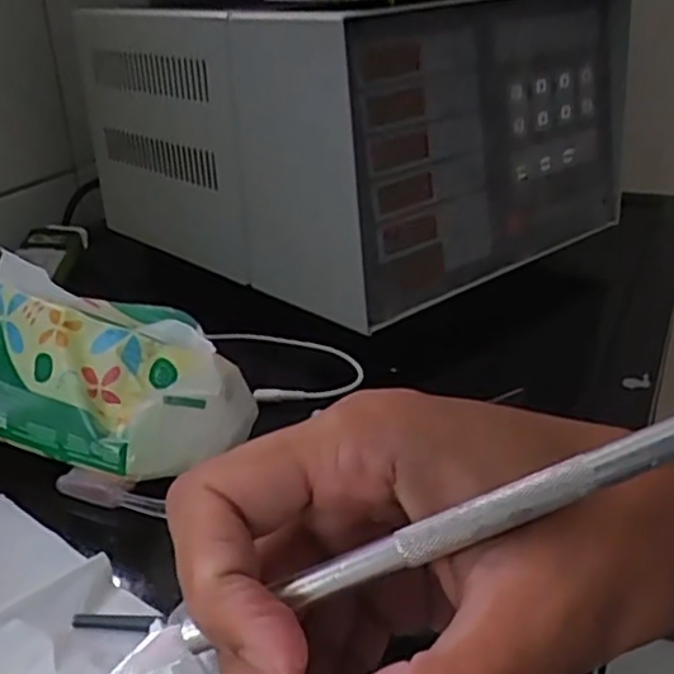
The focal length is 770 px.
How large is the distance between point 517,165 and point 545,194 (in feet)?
0.154

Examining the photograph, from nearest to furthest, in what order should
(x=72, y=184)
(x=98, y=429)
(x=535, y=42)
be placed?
(x=98, y=429) → (x=535, y=42) → (x=72, y=184)

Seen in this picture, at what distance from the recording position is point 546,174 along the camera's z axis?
633 mm

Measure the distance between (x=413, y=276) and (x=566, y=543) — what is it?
0.408 meters

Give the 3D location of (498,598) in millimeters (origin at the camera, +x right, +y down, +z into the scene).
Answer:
(31, 50, 145)

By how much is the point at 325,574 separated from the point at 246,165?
0.447 metres

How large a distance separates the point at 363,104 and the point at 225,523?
15.37 inches

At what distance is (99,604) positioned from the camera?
31.0 cm

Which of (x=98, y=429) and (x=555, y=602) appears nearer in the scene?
(x=555, y=602)

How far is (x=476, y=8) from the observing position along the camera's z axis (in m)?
0.530

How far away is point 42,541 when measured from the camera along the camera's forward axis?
34.6cm

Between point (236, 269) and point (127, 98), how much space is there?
18.1 centimetres

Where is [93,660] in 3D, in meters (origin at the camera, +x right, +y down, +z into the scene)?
(-0.090, 0.120, 0.275)

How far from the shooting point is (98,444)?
0.349 m

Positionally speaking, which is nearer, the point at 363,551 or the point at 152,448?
the point at 363,551

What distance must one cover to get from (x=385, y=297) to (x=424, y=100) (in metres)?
0.132

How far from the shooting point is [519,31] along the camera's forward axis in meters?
0.580

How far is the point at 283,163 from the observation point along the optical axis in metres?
0.538

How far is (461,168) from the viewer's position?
0.563m

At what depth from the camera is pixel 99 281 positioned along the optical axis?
0.782m

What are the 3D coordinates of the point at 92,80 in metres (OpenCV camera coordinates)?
(-0.220, -0.230, 0.692)

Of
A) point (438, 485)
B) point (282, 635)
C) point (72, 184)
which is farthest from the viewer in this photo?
point (72, 184)

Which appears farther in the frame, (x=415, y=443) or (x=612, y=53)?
(x=612, y=53)
